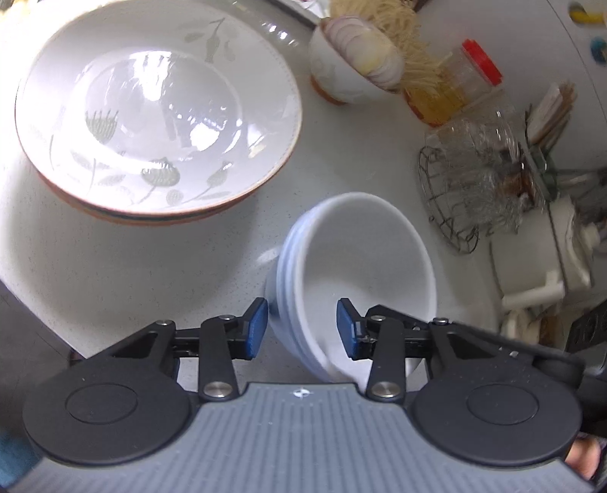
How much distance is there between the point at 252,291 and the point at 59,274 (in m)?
0.127

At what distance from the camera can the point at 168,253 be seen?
0.535ft

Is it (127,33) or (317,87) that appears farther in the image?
(317,87)

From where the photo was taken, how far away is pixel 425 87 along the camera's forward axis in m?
0.278

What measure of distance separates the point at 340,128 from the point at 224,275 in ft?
0.667

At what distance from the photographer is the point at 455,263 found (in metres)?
0.350

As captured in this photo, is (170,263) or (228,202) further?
(170,263)

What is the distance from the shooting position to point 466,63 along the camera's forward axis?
32.7 cm

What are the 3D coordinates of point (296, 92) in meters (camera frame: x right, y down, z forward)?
(-0.005, -0.107, 0.180)

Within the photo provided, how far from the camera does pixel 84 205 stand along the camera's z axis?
0.092 m

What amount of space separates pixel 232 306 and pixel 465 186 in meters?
0.288

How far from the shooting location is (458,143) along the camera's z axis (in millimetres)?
293

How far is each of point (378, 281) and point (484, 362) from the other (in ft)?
0.474

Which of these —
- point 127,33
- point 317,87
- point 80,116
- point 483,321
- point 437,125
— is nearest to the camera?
point 80,116

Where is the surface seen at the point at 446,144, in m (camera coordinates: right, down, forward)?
(0.177, -0.125, 0.306)

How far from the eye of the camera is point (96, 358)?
6.2 centimetres

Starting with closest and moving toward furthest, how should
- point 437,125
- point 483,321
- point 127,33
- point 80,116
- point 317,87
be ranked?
1. point 80,116
2. point 127,33
3. point 317,87
4. point 483,321
5. point 437,125

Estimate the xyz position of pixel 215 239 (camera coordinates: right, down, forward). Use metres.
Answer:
(-0.058, -0.005, 0.183)

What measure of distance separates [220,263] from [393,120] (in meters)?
0.319

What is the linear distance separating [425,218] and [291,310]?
265mm

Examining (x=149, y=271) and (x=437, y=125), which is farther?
(x=437, y=125)

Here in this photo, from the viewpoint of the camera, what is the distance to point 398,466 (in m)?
0.038

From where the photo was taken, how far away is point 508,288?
16.03 inches
